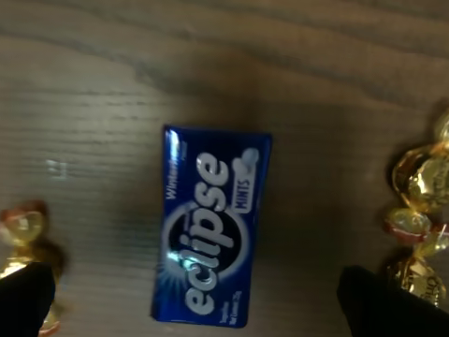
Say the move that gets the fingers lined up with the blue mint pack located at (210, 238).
4 mm to the right; 3 mm up
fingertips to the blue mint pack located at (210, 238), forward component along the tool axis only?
10 mm
